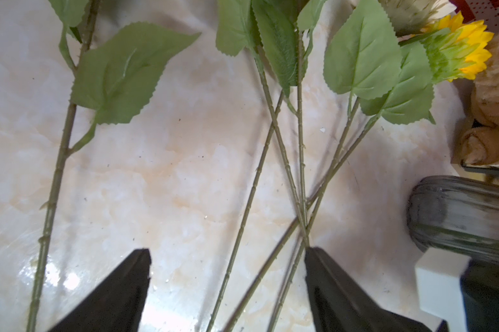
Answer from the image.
Input: How far ahead along the tool axis is the yellow sunflower @ (458, 55) from the TCP, in m? Reply in plain English.
Output: That'd be 0.188 m.
Input: Quick one: is the yellow sunflower @ (458, 55) leftward of the tool tip?
Output: No
Input: In the wrist camera, up or down from the end effector centerline, how far is the yellow sunflower @ (458, 55), in m? Reply in plain English.
Output: Shift 0.058 m up to line up.
